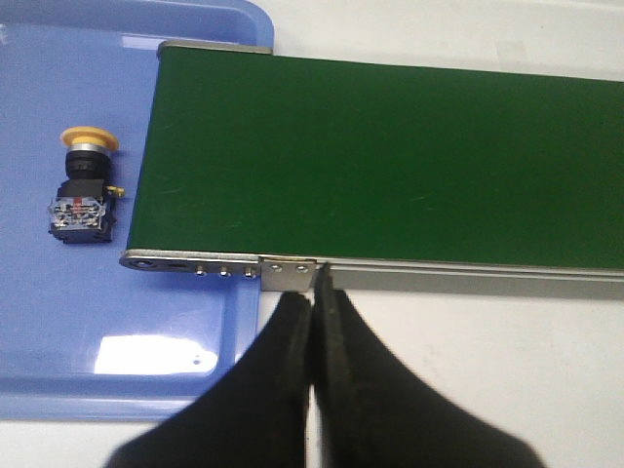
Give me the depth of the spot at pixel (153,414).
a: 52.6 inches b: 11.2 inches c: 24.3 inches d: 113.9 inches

b

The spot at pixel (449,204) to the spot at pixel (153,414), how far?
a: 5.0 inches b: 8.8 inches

b

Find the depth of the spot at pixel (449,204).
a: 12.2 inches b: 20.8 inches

a

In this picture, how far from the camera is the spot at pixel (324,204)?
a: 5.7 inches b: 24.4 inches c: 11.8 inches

c

